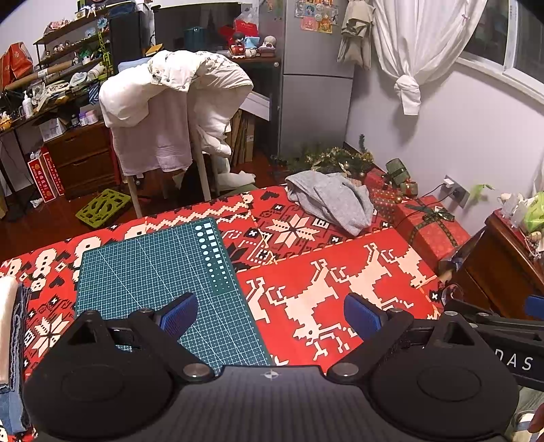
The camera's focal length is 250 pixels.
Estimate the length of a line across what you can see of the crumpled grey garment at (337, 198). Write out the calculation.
Real span ≈ 19.4 cm
Edge pixels: (291, 174), (373, 216)
Span in the image = √((373 - 291)² + (216 - 174)²) = 92 px
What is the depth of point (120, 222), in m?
1.229
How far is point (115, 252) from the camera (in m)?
0.434
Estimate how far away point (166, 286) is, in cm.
38.6
